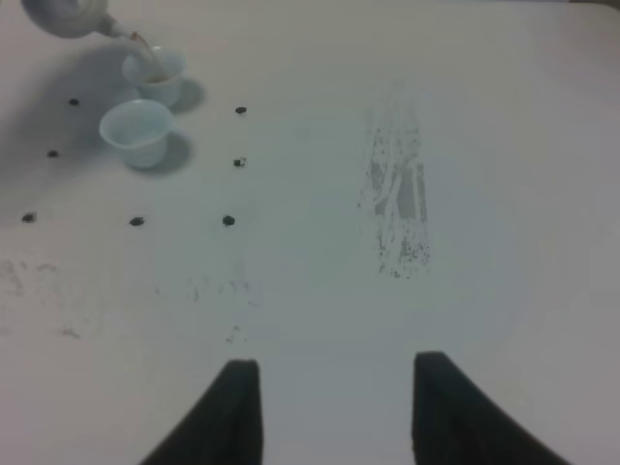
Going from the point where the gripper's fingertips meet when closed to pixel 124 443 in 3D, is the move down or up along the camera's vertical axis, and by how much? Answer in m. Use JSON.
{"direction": "down", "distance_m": 0.099}

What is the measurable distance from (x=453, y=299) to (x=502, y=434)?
355mm

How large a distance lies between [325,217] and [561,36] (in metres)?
0.36

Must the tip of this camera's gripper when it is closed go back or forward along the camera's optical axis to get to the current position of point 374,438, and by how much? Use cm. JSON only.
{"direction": "forward", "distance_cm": 24.8}

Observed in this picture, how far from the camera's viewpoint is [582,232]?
0.47 m

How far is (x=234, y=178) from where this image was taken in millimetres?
506

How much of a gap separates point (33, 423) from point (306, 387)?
17.3 centimetres

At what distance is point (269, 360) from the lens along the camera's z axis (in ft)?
1.31

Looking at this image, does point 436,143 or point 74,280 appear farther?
point 436,143

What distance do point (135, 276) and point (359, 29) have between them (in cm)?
37.2

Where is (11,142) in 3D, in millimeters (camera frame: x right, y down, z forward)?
(-268, -81, 531)

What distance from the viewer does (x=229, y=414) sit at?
0.09 meters

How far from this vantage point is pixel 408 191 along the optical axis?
0.50 meters

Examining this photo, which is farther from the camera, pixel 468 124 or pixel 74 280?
pixel 468 124

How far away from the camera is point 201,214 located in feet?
1.58

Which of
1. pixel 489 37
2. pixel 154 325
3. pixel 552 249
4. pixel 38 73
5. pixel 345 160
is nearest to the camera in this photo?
pixel 154 325

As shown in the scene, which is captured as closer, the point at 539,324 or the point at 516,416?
the point at 516,416

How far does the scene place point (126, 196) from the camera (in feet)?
1.62

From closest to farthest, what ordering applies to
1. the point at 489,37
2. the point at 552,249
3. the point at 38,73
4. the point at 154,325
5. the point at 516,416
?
the point at 516,416 → the point at 154,325 → the point at 552,249 → the point at 38,73 → the point at 489,37

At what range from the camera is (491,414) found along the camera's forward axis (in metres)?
0.09

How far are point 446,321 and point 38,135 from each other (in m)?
0.39

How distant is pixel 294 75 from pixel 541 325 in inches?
13.26

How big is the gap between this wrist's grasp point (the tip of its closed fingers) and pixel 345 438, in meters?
0.27

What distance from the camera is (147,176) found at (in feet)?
1.66

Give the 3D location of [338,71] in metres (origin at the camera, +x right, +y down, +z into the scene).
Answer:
(0.026, -0.165, 0.599)

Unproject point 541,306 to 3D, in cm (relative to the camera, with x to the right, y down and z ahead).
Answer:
(16.5, 5.2, 42.8)

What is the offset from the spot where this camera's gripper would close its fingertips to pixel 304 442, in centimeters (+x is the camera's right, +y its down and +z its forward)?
(-0.7, 9.9, 24.6)
